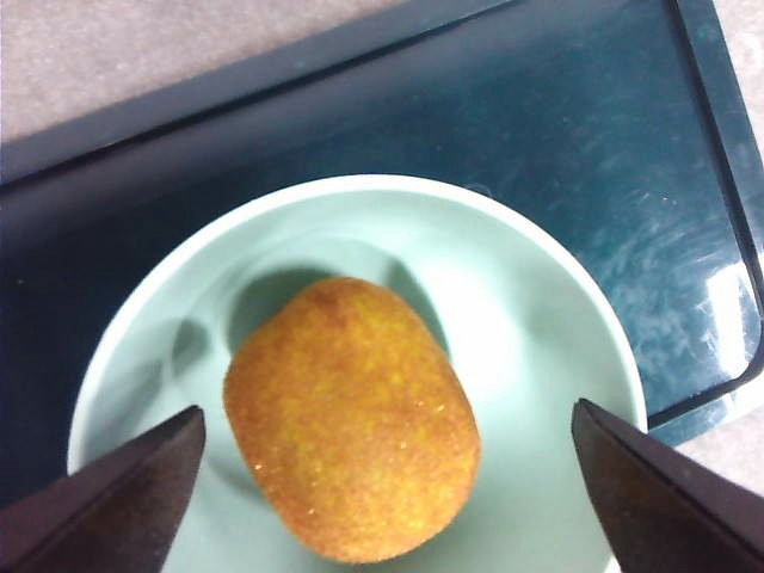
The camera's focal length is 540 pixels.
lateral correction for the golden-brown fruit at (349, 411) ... left
